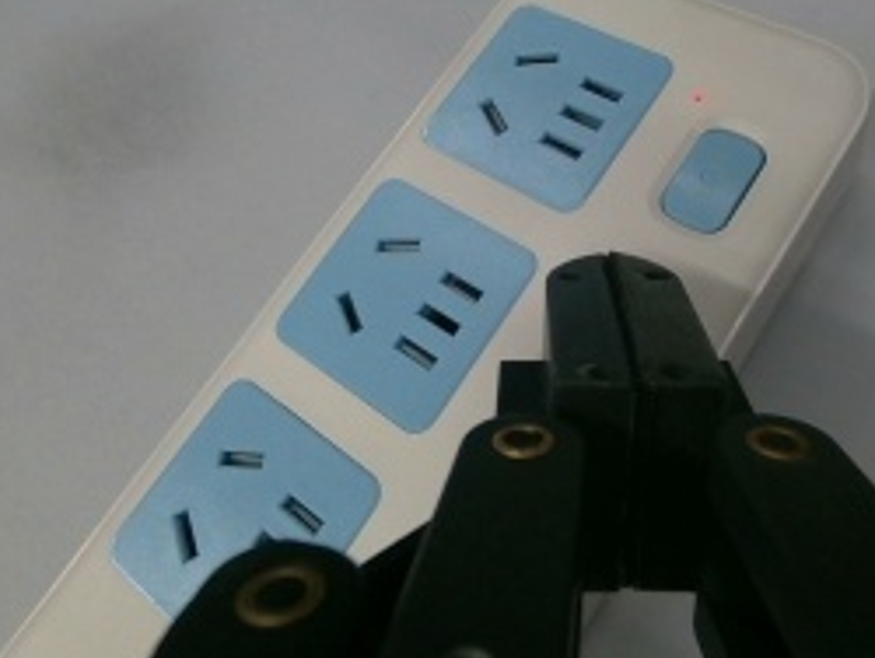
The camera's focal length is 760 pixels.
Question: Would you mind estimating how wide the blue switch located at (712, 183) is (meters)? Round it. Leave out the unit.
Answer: 0.01

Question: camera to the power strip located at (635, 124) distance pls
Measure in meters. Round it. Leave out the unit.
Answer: 0.13

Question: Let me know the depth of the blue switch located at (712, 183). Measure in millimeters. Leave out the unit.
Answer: 120

